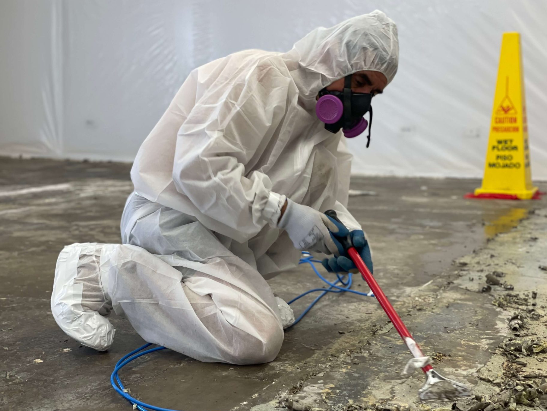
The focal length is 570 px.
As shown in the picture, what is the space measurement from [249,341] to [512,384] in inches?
26.3

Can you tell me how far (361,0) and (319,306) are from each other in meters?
5.33

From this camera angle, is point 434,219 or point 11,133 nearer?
point 434,219

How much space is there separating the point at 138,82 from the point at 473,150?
15.3 feet

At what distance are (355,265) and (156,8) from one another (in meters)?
7.11

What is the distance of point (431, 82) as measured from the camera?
645 centimetres

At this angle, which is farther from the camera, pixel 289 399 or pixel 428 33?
pixel 428 33

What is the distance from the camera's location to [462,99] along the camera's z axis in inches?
249

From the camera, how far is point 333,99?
1666 millimetres

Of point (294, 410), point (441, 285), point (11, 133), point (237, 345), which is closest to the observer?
point (294, 410)

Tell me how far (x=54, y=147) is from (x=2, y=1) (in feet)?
8.19

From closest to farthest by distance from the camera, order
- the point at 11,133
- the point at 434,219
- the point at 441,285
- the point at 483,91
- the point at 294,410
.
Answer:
1. the point at 294,410
2. the point at 441,285
3. the point at 434,219
4. the point at 483,91
5. the point at 11,133

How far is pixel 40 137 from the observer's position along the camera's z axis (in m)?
9.03

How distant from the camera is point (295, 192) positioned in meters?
1.77

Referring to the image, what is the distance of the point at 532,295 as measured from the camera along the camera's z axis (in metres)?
2.16

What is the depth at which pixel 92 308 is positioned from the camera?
1676 mm

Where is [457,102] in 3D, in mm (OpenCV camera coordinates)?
(2037, -1137, 6356)

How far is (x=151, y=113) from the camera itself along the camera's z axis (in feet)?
26.6

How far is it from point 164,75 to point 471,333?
6872 mm

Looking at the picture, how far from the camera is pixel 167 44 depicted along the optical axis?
7873 mm

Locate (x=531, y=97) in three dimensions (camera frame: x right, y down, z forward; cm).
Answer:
(272, -113, 604)

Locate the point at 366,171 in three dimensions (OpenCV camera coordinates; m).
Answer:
(1.12, -0.41, 6.91)

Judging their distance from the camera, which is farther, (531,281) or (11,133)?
(11,133)
